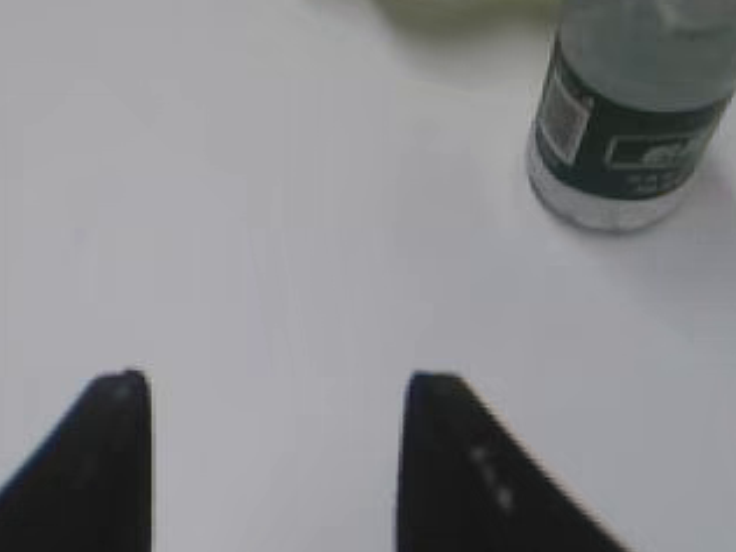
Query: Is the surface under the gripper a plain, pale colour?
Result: Yes, the surface is a plain whitish grey.
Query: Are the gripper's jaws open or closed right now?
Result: The gripper is open, with a wide gap between its two black fingers.
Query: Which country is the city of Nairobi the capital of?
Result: Nairobi is the capital of Kenya.
Query: How far does the bottle at pixel column 655, row 52 lie from the point of view of this shot?
Result: 33.8 centimeters, roughly.
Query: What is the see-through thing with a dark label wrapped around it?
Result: It's a clear bottle.
Query: How far is the point at column 525, row 145 from me, looking through this camera?
Result: It's roughly 44.2 centimeters from the lens.
Query: Kindly provide the distance between the bottle at pixel column 655, row 52 and the point at column 525, row 145.
Result: Around 10.8 centimeters, point to point.
